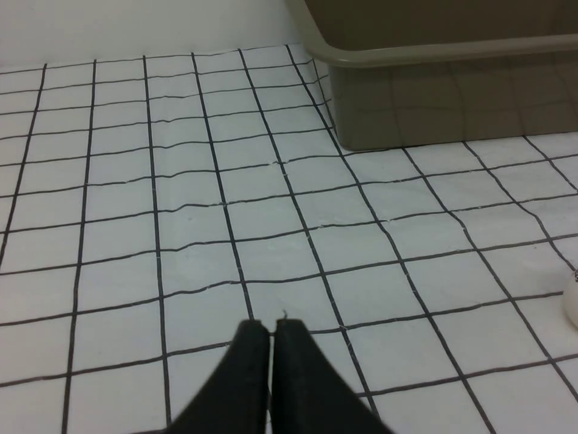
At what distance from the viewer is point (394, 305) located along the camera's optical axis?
307mm

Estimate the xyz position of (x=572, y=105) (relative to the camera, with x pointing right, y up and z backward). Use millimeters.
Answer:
(208, 82, -416)

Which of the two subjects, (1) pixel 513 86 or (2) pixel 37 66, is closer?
(1) pixel 513 86

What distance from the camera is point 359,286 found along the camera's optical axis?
318 millimetres

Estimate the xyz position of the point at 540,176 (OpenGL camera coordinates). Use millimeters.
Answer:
(180, 29, -402)

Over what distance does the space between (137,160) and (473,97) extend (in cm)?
25.0

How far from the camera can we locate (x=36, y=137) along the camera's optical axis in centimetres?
43.3

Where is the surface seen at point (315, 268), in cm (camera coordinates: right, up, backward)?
(1.6, -3.1, -32.8)

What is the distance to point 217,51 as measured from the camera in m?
0.56

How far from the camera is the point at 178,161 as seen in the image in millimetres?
411

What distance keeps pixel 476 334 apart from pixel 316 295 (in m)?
0.09

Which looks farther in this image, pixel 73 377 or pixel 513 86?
pixel 513 86

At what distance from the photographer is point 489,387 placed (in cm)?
27.1

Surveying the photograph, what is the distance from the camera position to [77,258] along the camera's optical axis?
33.1 centimetres

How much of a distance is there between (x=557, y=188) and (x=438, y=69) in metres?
0.12

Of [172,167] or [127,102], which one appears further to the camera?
[127,102]

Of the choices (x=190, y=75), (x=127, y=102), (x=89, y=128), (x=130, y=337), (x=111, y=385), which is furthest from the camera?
(x=190, y=75)

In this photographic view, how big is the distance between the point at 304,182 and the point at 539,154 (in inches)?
7.10

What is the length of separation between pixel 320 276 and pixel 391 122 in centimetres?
14.3

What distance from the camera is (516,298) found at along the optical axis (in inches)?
12.36

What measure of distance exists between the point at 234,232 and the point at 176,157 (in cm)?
10.0

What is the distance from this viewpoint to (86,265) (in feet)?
1.07

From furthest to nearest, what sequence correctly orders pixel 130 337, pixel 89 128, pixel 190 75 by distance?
pixel 190 75
pixel 89 128
pixel 130 337
